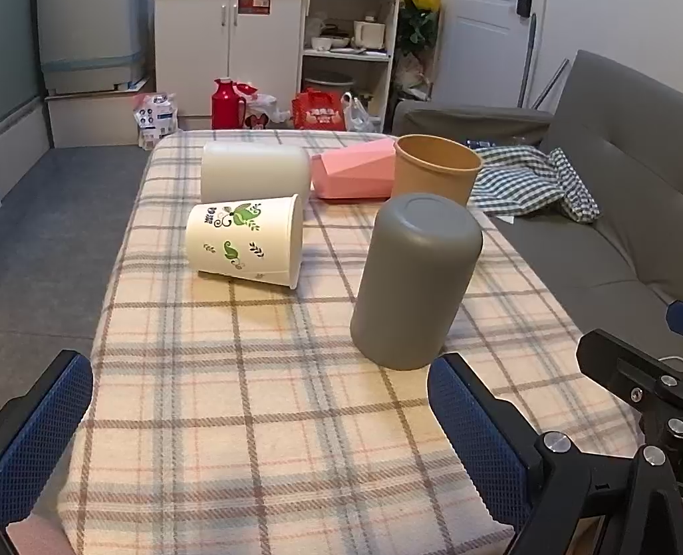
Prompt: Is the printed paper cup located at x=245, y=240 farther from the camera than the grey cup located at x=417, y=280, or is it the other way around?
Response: The printed paper cup

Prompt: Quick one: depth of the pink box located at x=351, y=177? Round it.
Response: 42cm

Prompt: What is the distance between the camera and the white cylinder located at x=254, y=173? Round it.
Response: 36cm

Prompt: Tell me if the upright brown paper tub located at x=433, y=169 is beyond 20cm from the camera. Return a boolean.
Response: True

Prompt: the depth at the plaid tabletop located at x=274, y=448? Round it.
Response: 22cm

